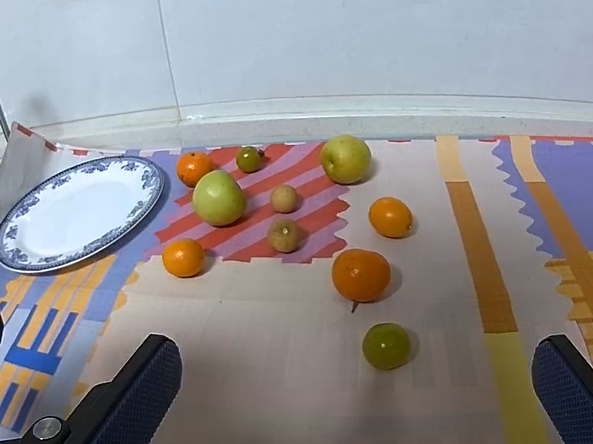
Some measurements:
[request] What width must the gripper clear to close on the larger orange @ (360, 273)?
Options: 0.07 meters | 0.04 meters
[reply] 0.04 meters
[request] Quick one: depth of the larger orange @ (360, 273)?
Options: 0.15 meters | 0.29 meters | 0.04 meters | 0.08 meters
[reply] 0.29 meters
